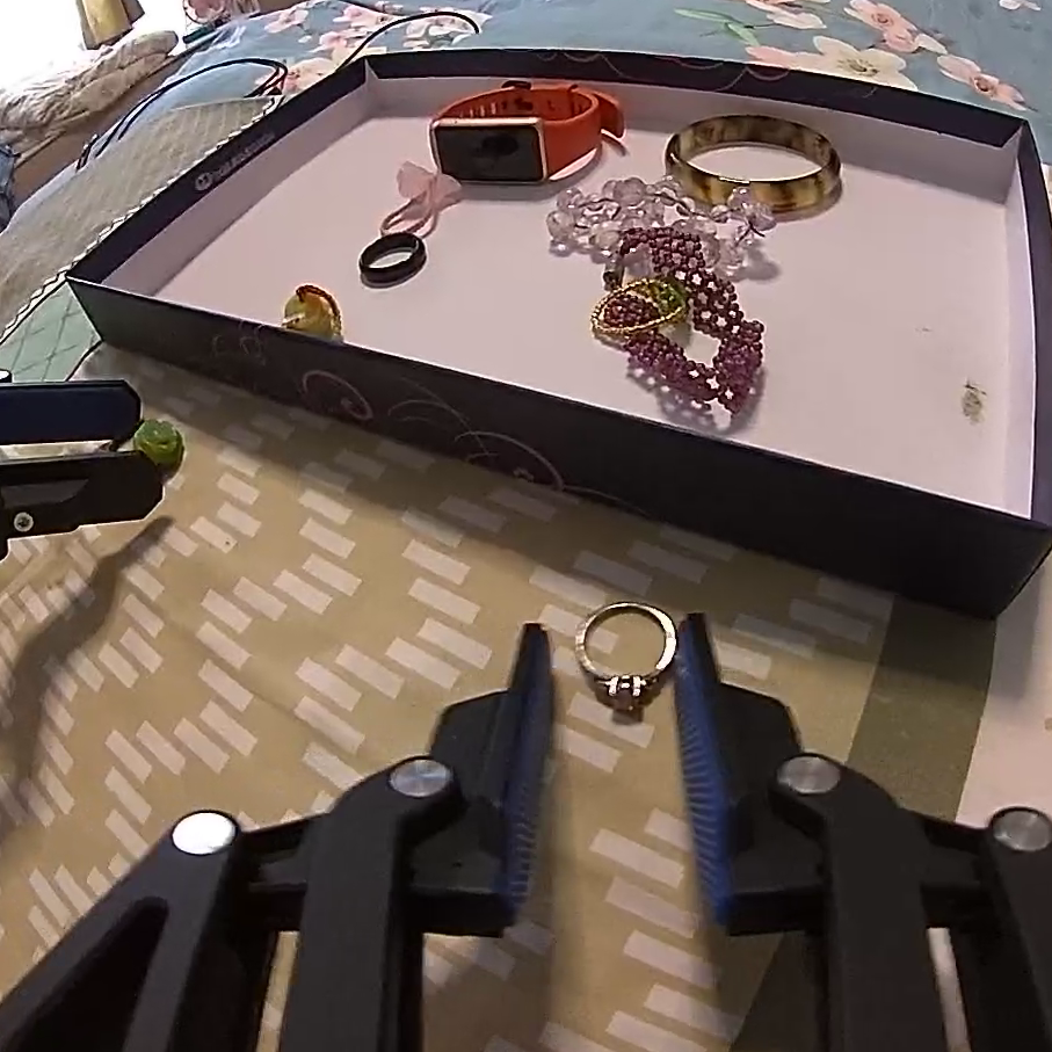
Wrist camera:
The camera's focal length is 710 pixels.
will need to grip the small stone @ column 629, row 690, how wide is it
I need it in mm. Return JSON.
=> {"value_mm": 20}
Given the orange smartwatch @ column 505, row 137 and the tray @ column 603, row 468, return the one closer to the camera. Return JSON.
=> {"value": "tray"}
